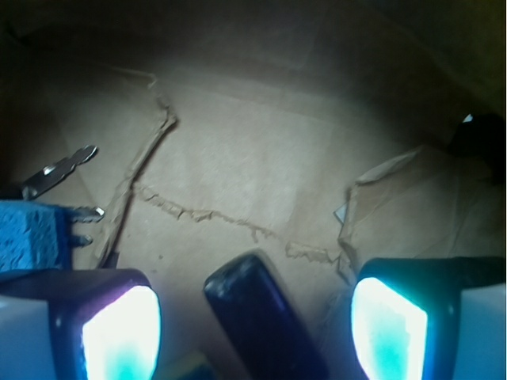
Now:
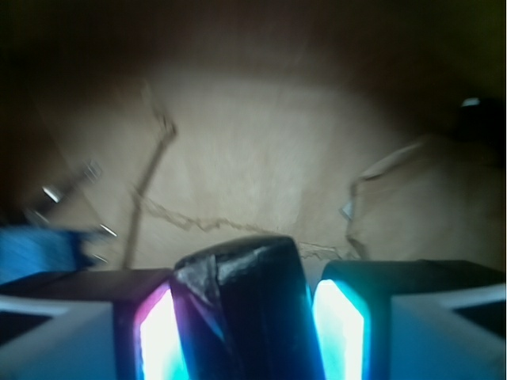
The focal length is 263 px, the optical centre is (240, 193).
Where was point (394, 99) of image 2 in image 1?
[392, 110]
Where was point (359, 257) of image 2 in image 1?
[349, 261]
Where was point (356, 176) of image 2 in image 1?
[351, 181]
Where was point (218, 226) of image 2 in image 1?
[210, 218]
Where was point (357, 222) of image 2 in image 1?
[350, 226]
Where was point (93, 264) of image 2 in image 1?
[79, 243]
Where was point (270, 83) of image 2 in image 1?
[274, 85]
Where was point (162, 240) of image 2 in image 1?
[152, 227]
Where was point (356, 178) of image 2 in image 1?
[351, 183]
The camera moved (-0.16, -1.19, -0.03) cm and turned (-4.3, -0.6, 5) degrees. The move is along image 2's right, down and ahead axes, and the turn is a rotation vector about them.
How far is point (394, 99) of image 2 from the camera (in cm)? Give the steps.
In image 1: (392, 110)
Lens distortion: too large to triangulate
Depth ≈ 12.4 cm
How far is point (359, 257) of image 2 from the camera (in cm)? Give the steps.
In image 1: (349, 261)
Lens distortion: small
Without the rotation = (349, 261) rotated by (4.3, 0.6, -5) degrees = (355, 231)
Parallax in y = 231 − 257 = -26 px
Pixels from centre = 231 − 193 = 38 px
Depth = (focal length × move down − pixels from centre × move ahead) ÷ parallax = (263 × (-1.19) − 38 × (-0.03)) ÷ (-26) = (-312.97 − (-1.14)) ÷ (-26) = -311.83 ÷ (-26) = 12.0 cm
